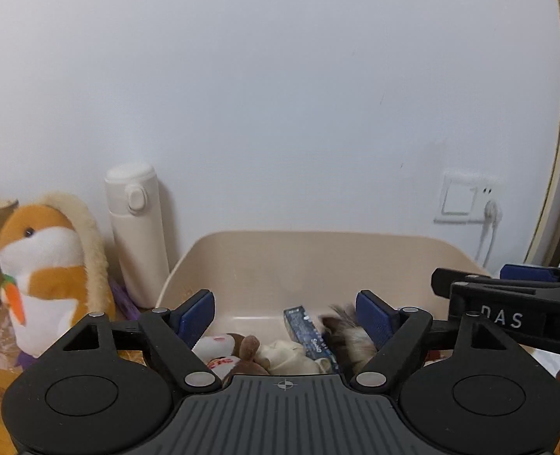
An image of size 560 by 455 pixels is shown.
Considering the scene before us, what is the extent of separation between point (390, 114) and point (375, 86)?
0.045 m

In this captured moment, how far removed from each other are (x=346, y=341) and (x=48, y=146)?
0.446m

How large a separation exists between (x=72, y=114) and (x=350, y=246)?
387 mm

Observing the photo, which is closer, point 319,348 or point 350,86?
point 319,348

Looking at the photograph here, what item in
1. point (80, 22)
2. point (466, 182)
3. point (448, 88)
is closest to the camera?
point (80, 22)

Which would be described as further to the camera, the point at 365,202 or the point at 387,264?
the point at 365,202

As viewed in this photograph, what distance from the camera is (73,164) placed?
313mm

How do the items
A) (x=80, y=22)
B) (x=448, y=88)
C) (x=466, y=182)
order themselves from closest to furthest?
(x=80, y=22) < (x=448, y=88) < (x=466, y=182)

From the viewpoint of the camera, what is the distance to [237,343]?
0.211 metres

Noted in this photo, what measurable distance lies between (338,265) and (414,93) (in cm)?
26.4

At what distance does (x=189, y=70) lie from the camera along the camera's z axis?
296 millimetres

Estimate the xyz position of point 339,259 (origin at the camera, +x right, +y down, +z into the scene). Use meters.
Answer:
(0.067, 0.037, 0.324)

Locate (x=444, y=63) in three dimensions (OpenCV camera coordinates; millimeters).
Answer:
(245, -245, 332)

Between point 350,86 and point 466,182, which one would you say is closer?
point 350,86

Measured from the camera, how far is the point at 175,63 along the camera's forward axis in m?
0.290

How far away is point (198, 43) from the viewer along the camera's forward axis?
284mm

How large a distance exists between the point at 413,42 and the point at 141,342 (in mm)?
442

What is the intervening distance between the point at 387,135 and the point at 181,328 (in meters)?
0.366

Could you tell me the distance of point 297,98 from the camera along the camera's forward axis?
0.333 m

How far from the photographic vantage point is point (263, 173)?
367 mm

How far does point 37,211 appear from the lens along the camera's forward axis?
8.58 inches

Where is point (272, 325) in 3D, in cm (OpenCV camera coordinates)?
(-1.0, 11.7, 33.4)

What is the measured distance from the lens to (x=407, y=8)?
290mm
